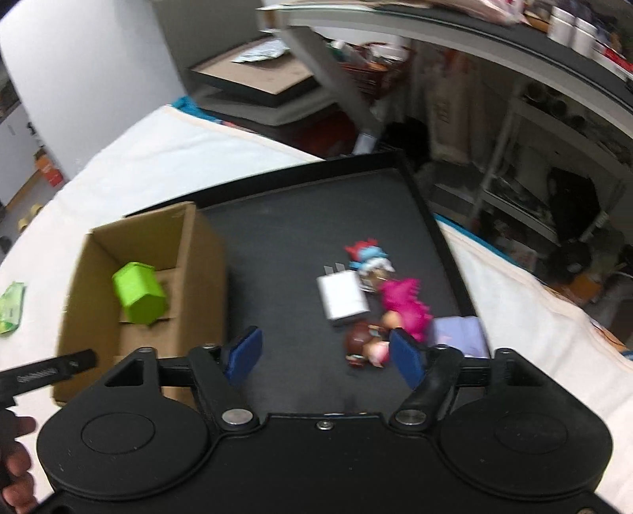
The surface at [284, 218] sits 0.355 meters from the camera.
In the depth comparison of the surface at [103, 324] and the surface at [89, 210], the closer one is the surface at [103, 324].
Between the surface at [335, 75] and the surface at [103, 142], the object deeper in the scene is the surface at [103, 142].
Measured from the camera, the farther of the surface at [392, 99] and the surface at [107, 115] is the surface at [107, 115].
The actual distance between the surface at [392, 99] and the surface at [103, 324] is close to 0.749 meters.
